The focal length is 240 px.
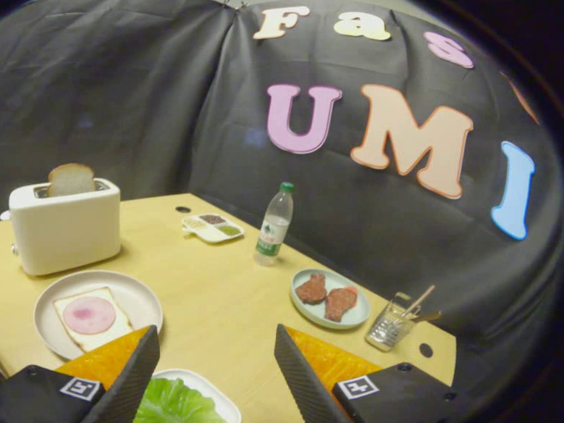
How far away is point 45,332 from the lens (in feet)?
0.511

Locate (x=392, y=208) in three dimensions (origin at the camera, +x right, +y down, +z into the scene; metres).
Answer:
(0.337, -0.018, 0.663)

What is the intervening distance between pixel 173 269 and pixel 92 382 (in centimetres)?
45.4

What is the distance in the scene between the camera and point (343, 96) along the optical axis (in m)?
0.687

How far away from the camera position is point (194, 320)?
1.126 feet

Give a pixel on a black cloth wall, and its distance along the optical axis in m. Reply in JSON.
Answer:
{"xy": [103, 99], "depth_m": 0.612}

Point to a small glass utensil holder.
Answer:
(392, 324)

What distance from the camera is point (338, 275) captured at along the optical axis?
1.914 feet

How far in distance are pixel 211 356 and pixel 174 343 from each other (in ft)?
0.204

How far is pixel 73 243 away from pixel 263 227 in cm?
42.3

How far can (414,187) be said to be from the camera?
2.038 feet

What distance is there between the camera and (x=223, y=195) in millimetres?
991

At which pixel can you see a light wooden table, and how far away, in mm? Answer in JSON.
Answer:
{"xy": [219, 302], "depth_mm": 410}

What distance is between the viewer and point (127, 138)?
762mm

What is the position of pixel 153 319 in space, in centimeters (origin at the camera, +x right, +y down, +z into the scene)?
(-19.0, 18.9, 28.8)

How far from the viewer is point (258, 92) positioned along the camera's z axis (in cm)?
84.2

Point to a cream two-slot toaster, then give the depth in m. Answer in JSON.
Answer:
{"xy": [65, 226], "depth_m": 0.282}

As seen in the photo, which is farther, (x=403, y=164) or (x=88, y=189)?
(x=403, y=164)

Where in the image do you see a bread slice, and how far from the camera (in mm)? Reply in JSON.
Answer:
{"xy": [71, 179], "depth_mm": 302}

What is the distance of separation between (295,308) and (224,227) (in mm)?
368

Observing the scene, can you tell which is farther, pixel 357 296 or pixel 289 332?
pixel 357 296

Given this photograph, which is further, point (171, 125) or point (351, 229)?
point (171, 125)
